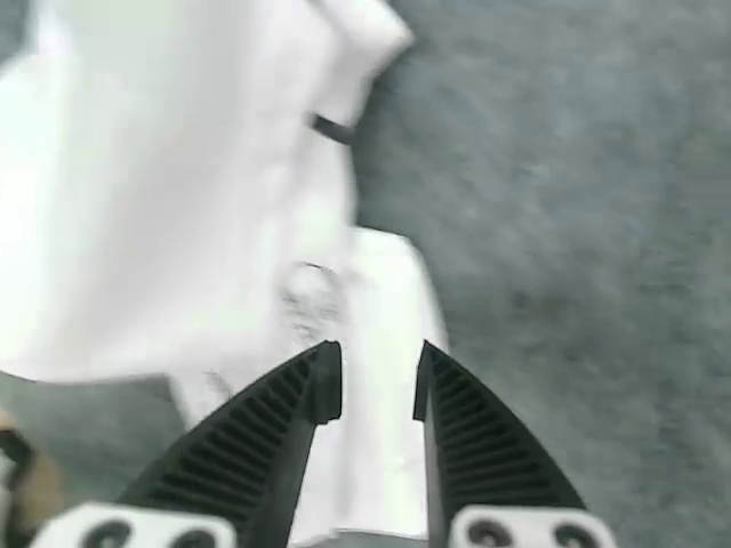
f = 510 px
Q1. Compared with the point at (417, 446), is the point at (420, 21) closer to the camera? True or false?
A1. True.

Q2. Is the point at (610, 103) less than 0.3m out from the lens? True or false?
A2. True.

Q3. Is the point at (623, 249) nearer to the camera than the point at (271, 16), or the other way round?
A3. The point at (271, 16).

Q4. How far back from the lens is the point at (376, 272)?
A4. Around 0.177m.

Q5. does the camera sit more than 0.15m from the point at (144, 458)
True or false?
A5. True.

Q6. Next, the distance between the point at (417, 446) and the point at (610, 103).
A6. Around 0.136m.

